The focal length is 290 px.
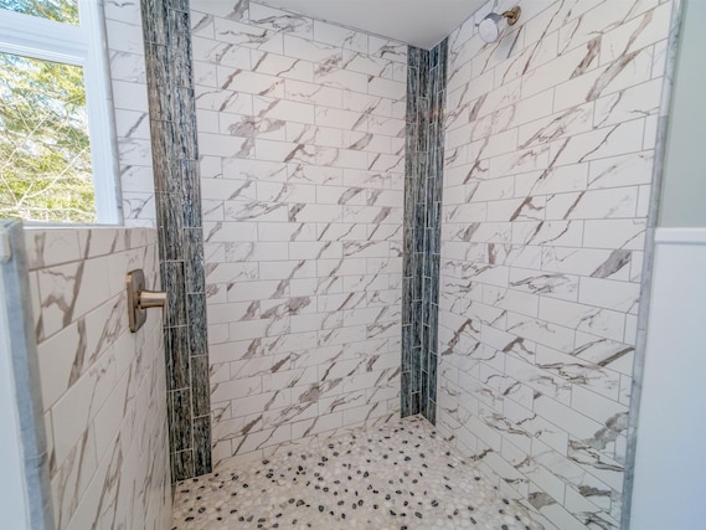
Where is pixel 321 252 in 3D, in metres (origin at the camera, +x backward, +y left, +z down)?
(-1.80, 0.19, -0.08)

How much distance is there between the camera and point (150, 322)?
1.09 meters

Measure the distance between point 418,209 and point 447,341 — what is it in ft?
3.00

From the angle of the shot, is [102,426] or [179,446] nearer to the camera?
[102,426]

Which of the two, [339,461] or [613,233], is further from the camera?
[339,461]

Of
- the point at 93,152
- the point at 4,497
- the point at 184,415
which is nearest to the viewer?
the point at 4,497

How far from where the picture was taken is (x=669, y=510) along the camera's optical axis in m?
0.87

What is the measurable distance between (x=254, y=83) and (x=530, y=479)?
2.42 m

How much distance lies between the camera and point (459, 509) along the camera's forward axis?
1.42 meters

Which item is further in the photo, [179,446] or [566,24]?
[179,446]

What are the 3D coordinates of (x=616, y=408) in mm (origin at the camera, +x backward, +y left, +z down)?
(-1045, -961, 524)

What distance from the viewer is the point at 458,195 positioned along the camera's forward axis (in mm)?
1782

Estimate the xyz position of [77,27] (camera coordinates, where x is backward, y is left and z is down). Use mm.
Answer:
(-1165, 1075, -928)

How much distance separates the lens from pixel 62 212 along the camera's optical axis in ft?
3.66

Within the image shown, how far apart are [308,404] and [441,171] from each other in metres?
1.72

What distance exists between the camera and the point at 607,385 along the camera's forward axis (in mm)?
1068

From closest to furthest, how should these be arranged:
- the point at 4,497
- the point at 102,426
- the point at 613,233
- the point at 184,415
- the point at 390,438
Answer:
the point at 4,497, the point at 102,426, the point at 613,233, the point at 184,415, the point at 390,438

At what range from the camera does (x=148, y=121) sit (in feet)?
4.45

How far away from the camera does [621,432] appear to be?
103cm

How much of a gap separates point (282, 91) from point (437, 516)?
2.31 meters

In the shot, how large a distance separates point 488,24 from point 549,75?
0.38 m

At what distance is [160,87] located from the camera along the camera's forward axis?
1.41 meters

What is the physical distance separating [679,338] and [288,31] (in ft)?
7.01
